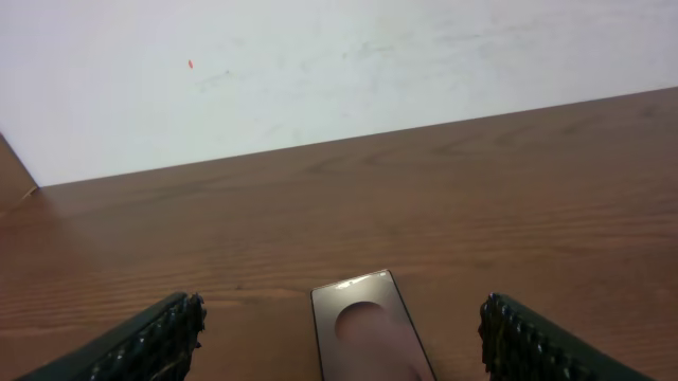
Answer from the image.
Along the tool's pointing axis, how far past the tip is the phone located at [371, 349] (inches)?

Approximately 4.1in

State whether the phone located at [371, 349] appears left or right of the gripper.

Right

